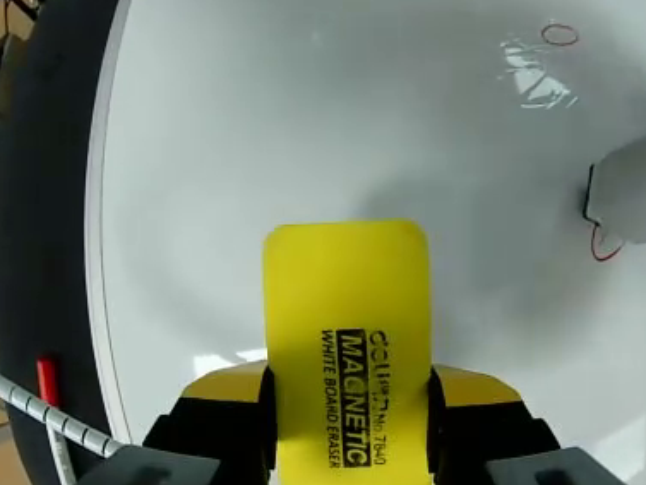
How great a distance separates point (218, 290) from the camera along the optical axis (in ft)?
0.669

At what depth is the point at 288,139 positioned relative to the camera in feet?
0.691

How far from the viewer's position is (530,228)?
18.7 centimetres

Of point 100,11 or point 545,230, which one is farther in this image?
point 100,11

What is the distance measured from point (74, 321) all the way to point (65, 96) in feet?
0.641

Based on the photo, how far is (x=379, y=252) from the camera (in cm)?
9.9

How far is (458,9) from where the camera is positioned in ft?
0.689

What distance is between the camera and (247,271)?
20.3cm

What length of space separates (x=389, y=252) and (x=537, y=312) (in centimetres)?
13.8

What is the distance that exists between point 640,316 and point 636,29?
255 millimetres

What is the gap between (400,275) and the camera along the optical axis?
9.8 cm

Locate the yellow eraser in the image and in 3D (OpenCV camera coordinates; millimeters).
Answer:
[346, 367], at (6, 35, 97)

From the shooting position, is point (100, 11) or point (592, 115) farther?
point (100, 11)

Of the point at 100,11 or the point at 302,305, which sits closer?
the point at 302,305

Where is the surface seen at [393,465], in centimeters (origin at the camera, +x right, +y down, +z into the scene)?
(1.9, 6.6, 9.0)

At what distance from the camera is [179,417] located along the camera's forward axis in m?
0.073

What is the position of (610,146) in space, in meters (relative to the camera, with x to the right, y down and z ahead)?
(0.198, -0.063, 0.184)

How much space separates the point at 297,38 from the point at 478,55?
12.6 cm
